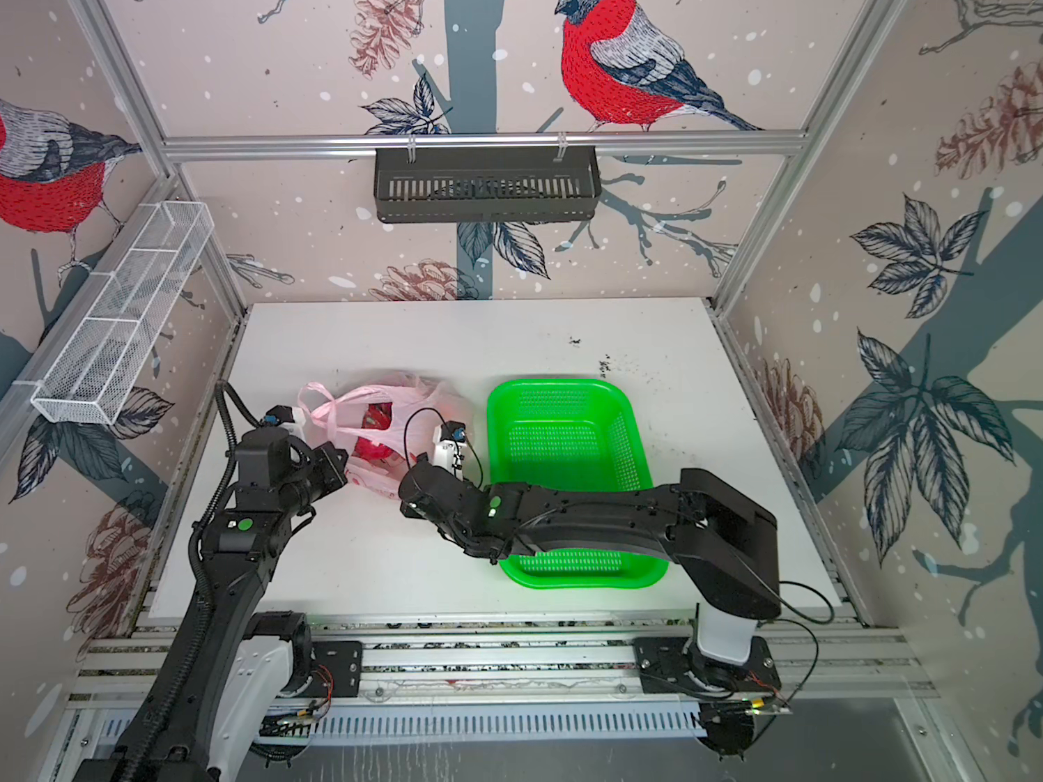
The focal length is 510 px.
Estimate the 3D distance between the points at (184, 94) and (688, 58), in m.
0.898
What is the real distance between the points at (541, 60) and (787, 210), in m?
0.605
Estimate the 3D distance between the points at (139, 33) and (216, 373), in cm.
68.1
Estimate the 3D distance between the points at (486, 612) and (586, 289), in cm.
78.8
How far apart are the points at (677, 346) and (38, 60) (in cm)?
125.7
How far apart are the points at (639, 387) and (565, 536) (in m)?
0.617
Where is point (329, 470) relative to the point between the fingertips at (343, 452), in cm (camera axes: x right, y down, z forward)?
0.4, 0.2, -10.8
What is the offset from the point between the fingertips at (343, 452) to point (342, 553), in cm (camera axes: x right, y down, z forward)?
-1.0, 18.0, 4.2
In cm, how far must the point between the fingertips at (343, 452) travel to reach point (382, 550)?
18.9
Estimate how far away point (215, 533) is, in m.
0.562
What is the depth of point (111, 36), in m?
0.810
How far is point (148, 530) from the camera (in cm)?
92.9
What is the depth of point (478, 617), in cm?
81.2
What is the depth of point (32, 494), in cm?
67.9
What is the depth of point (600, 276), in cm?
124.5
